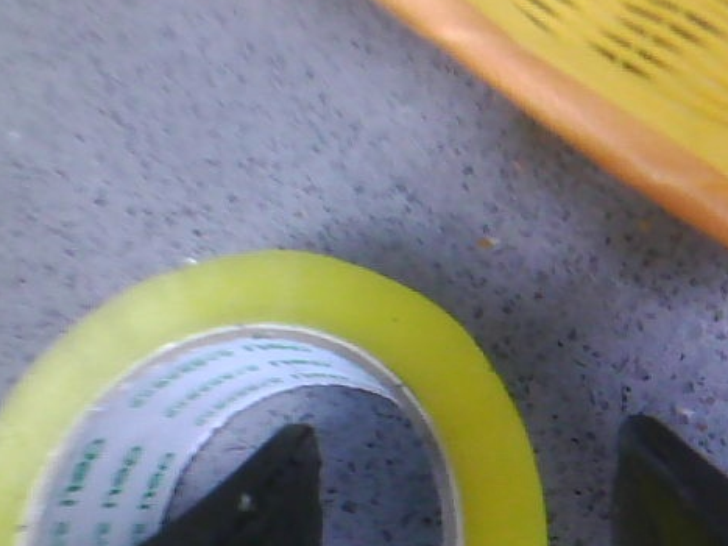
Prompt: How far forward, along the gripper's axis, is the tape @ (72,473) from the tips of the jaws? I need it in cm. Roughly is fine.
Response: 3 cm.

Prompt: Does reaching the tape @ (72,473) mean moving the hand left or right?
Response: Left.

